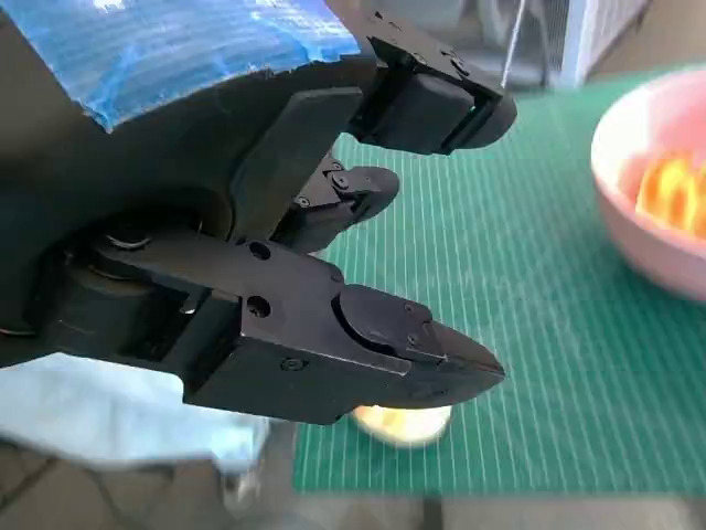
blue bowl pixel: not found
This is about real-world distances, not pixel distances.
distance pixel (x=416, y=477) to pixel (x=567, y=501): 9 centimeters
